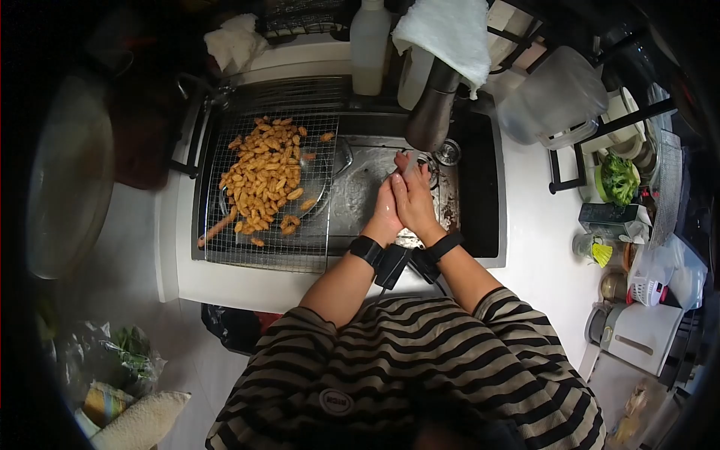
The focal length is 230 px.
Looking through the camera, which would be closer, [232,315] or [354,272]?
[354,272]

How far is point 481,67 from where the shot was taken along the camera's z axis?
0.13 metres

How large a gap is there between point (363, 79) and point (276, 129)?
0.21 m

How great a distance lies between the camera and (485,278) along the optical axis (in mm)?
326

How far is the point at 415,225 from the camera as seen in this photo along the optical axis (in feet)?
1.23

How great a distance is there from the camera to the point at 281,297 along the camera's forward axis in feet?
1.44

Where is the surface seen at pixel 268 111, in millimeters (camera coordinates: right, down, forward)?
(-249, -293, 428)

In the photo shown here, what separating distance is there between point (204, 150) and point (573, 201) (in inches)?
39.68

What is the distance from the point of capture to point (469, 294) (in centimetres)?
32.3

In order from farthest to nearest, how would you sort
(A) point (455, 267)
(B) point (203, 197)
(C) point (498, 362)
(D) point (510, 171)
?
(D) point (510, 171)
(B) point (203, 197)
(A) point (455, 267)
(C) point (498, 362)

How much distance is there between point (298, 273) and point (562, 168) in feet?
2.32

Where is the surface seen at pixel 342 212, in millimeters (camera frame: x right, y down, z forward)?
(-96, -73, 635)

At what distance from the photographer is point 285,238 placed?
43.8 centimetres

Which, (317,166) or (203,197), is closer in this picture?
(203,197)

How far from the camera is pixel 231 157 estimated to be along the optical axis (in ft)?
1.38

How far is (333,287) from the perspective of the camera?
0.33m

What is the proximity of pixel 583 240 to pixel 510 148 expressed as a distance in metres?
0.33

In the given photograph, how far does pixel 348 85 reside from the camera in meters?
0.43

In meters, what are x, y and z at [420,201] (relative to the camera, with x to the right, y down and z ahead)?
(0.070, -0.059, 0.365)

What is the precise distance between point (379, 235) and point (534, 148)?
1.560 feet

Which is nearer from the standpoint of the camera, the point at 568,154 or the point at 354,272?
the point at 354,272

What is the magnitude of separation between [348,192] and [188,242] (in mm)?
456

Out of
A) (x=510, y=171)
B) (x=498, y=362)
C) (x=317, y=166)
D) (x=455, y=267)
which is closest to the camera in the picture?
(x=498, y=362)
